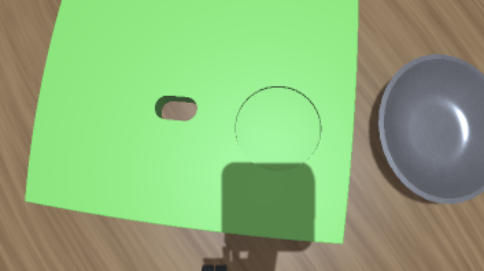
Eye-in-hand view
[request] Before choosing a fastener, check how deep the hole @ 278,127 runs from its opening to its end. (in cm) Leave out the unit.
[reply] 0.3
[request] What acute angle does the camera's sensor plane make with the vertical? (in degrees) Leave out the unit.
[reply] 81
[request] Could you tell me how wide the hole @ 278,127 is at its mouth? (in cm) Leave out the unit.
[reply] 4.9
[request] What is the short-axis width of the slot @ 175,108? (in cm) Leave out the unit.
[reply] 1.4
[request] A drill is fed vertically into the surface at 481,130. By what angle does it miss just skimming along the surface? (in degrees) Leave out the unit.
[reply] 41
